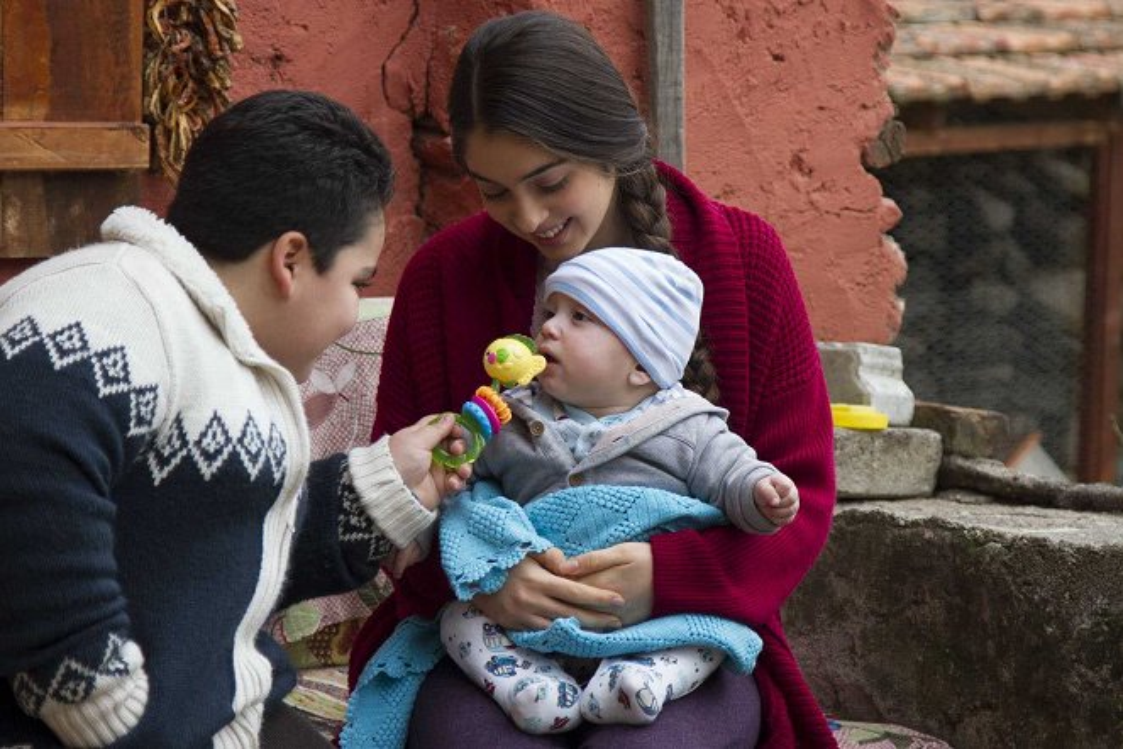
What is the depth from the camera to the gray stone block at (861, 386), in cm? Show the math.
Edges: (828, 392), (913, 393)
Actual size across the view ≈ 23.5 cm
Size in the image = √((913 - 828)² + (393 - 392)²) = 85 px
Focal length ≈ 1850 px
Depth = focal length × actual size / size in the image = 1850 × 23.5 / 85 = 511.5 cm
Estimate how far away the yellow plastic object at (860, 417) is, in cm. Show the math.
Edges: (831, 416), (889, 420)
Actual size across the view ≈ 15.2 cm
Size in the image = √((889 - 831)² + (420 - 416)²) = 58 px
Depth = focal length × actual size / size in the image = 1850 × 15.2 / 58 = 484.8 cm
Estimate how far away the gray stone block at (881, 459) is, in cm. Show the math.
Edges: (834, 463), (941, 461)
Actual size across the view ≈ 28.1 cm
Size in the image = √((941 - 834)² + (463 - 461)²) = 107 px
Depth = focal length × actual size / size in the image = 1850 × 28.1 / 107 = 485.8 cm
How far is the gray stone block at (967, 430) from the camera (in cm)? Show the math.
Edges: (911, 424), (1011, 438)
Actual size across the view ≈ 28.1 cm
Size in the image = √((1011 - 911)² + (438 - 424)²) = 101 px
Depth = focal length × actual size / size in the image = 1850 × 28.1 / 101 = 514.7 cm
